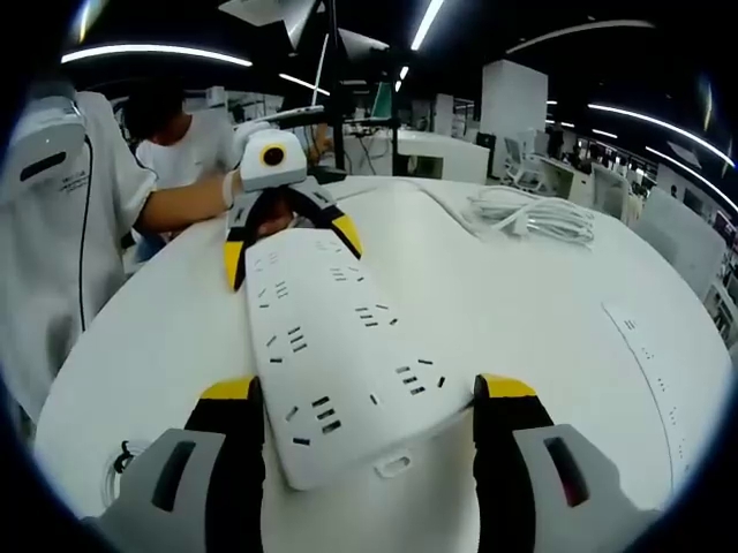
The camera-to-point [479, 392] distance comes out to 9.5 cm.
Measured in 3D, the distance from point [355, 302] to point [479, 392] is 8.8 cm.
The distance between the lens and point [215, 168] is 73.6 cm.
